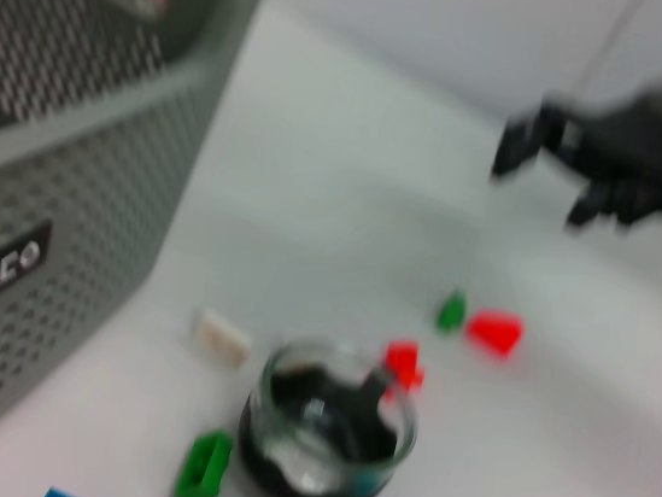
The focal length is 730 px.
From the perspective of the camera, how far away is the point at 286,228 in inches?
19.94

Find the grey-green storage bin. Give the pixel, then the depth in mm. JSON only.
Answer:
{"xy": [74, 182], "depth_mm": 246}

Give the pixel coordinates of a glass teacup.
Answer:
[326, 427]

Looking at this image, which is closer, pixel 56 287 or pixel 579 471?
pixel 56 287

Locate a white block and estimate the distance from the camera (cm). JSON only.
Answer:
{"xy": [222, 335], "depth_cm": 38.7}

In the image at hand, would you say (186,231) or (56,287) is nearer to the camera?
(56,287)

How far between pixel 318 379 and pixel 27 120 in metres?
0.227

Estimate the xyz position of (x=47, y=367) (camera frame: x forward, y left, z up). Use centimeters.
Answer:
(31.8, 12.3, -5.1)

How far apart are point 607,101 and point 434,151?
0.255 m

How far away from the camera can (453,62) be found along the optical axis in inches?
34.04

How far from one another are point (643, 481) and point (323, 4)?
0.644 metres

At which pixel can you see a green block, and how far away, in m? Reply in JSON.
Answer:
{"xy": [205, 467], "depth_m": 0.318}

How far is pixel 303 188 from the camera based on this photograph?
55.8 cm

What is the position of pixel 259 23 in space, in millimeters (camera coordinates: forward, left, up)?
(798, 77, 244)

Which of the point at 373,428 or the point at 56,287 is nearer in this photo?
the point at 56,287

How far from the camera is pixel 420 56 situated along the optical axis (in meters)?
0.873

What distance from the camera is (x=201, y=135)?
1.138 feet

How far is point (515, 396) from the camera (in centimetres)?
45.9

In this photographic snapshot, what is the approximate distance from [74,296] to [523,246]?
42.1cm

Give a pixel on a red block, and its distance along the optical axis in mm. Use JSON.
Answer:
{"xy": [400, 363], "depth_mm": 419}

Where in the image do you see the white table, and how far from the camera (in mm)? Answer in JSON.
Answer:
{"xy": [341, 220], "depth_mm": 543}

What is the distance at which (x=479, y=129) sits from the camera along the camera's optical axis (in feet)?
2.620

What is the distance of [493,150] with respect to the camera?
0.769 metres
